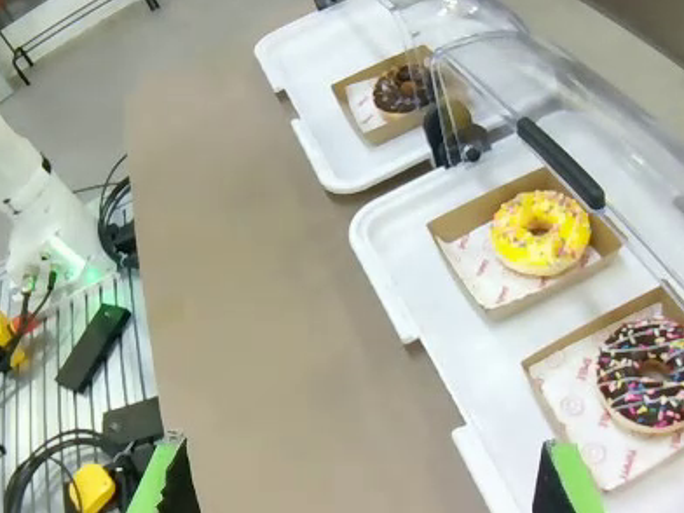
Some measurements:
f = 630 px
The range from the camera to the spot at pixel (x=2, y=32) is 354.6 centimetres.
In the real scene, the spot at pixel (x=49, y=82) and the spot at pixel (x=588, y=124) are separated by 369.1 centimetres, point to point.
The 3D distance between the spot at pixel (x=424, y=386) and the spot at pixel (x=41, y=489) comes to 59.2 centimetres.
The distance from the spot at pixel (x=131, y=405) to the spot at pixel (x=2, y=32) is 375.0 centimetres.
The depth of the spot at pixel (x=41, y=489) is 78.0 centimetres.
